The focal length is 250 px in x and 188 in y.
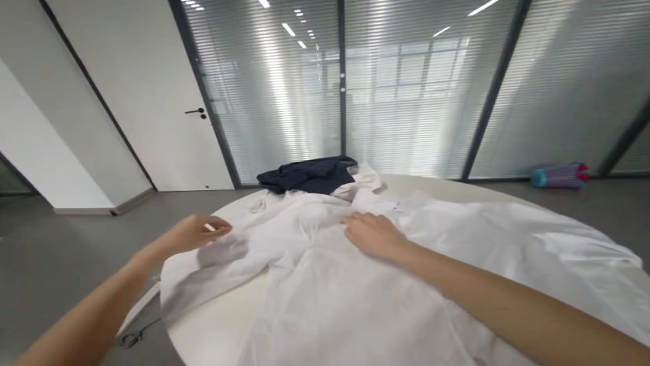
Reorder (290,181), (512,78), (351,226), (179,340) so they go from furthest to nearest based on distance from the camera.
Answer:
(512,78) → (290,181) → (351,226) → (179,340)

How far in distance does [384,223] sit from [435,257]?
104 millimetres

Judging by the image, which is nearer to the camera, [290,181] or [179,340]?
[179,340]

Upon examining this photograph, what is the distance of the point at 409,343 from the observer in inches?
10.40

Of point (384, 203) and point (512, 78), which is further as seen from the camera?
point (512, 78)

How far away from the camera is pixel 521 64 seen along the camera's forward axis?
203.7cm

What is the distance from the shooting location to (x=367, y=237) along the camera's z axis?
40.6cm

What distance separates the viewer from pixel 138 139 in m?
2.24

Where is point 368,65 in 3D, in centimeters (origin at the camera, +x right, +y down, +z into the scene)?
(99.7, -362.0, 648.8)

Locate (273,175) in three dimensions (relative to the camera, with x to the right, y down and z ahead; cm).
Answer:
(-14.2, -2.5, 67.3)

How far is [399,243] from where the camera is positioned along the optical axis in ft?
1.24

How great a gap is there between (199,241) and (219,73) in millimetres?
2108

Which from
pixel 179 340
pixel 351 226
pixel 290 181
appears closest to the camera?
pixel 179 340

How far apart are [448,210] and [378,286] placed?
0.31 metres

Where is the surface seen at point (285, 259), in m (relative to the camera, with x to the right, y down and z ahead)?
(-0.068, 0.171, 0.403)

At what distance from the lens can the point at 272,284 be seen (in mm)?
368

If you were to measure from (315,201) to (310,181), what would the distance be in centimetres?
6.9

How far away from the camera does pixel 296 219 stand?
0.49m

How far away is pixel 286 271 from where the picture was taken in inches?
15.46

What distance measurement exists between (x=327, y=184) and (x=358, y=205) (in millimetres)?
98

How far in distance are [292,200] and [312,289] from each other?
0.27 metres

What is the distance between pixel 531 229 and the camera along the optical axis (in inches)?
18.87
